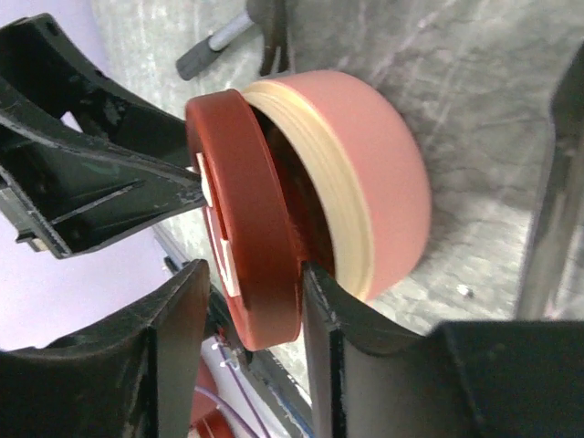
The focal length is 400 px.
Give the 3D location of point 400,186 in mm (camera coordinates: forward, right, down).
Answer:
(154, 41, -12)

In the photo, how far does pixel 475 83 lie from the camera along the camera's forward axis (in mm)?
137

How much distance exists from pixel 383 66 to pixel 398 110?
0.019 metres

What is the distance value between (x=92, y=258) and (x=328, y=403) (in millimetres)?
764

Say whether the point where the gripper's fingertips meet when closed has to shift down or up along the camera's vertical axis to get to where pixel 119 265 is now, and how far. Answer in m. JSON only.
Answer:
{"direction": "down", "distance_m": 0.075}

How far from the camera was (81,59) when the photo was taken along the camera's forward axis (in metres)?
0.213

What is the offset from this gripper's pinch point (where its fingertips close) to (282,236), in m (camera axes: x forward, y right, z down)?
(-0.018, 0.011, -0.012)

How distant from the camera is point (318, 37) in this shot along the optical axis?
0.192m

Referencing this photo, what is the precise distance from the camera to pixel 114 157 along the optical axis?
18.0cm

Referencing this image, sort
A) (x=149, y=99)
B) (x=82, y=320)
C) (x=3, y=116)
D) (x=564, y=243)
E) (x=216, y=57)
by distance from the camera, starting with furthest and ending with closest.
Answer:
(x=82, y=320) > (x=149, y=99) > (x=216, y=57) > (x=3, y=116) > (x=564, y=243)

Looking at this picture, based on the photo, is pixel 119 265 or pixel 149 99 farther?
pixel 119 265

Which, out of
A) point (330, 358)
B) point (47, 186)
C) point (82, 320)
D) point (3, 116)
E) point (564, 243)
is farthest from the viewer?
point (82, 320)

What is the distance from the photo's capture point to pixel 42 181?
0.182m

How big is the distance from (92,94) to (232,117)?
11.9 cm

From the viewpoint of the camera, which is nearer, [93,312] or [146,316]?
[146,316]

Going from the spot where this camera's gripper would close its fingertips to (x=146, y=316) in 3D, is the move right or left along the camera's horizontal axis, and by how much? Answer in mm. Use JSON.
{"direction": "left", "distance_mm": 19}

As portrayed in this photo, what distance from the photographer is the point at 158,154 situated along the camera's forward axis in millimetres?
236

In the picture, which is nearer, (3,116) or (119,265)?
(3,116)

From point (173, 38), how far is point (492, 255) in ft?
1.025

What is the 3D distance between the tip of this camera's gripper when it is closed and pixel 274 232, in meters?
0.025

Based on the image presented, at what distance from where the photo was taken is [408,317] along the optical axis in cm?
21.3

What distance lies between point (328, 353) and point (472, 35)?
11.6 cm

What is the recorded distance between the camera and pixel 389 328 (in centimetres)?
8.1

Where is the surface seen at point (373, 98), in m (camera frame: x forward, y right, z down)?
(0.162, 0.033, -0.049)

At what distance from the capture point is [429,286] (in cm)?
19.2

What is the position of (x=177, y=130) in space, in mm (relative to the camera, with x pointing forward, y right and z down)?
(230, -68, -52)
